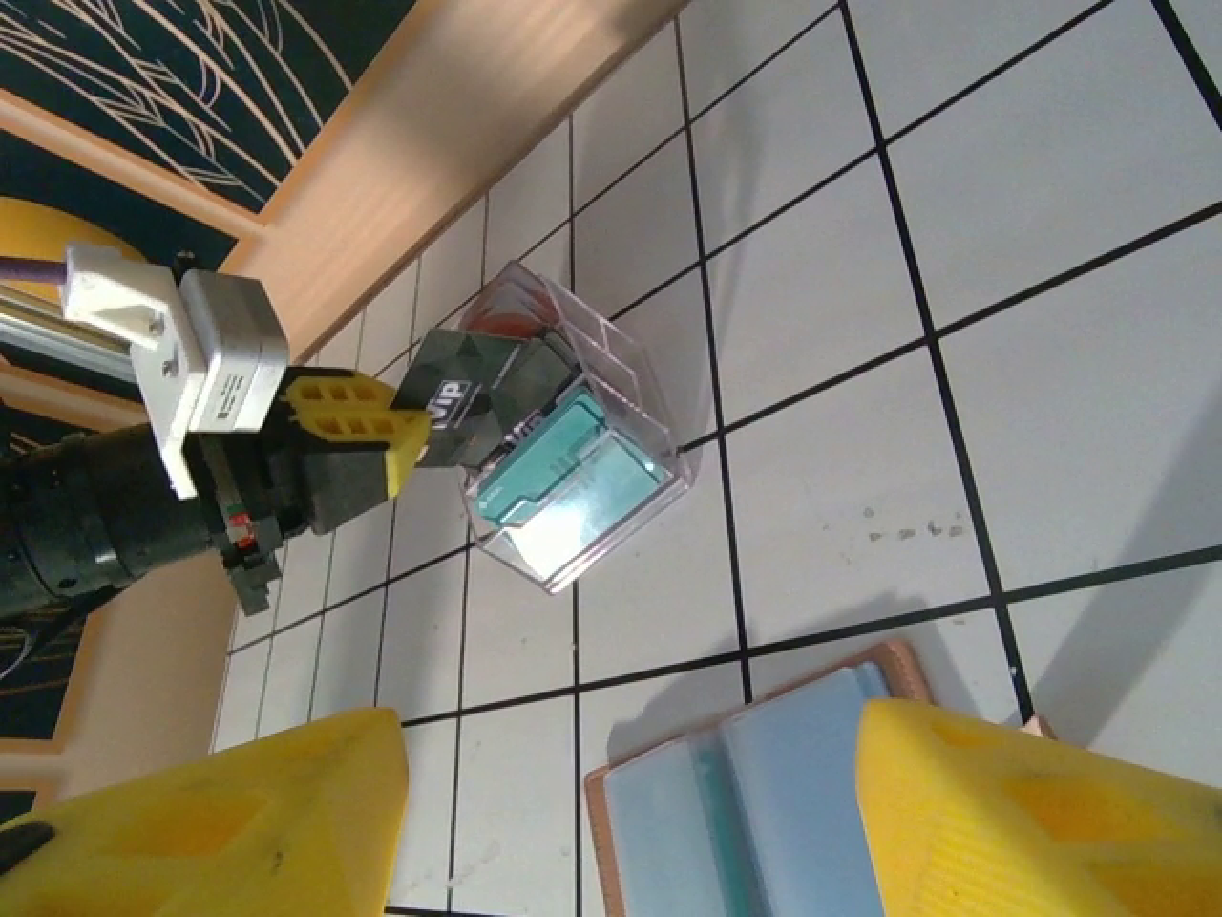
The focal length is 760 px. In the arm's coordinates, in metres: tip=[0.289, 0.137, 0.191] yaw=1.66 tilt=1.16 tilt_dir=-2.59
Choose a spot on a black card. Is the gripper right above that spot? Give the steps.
Black card: pixel (474, 379)
Spot straight below the gripper: (1099, 807)
Gap right in the picture: about -0.179 m
Gap up in the picture: about 0.186 m
Picture right, in the arm's axes = (cos(yaw), sin(yaw)) = (cos(1.66), sin(1.66)) = (-0.089, 0.996)
Picture up, in the arm's axes = (-sin(yaw), cos(yaw)) = (-0.996, -0.089)
Move = gap right * picture right + gap up * picture up = -0.179 * (-0.089, 0.996) + 0.186 * (-0.996, -0.089) = (-0.169, -0.195) m
Target = tip + move = (0.289, 0.137) + (-0.169, -0.195) = (0.120, -0.058) m
Distance to move = sqrt((-0.169)^2 + (-0.195)^2) = 0.258 m
Lined up (within 0.02 m)? 0.258 >= 0.02, so no
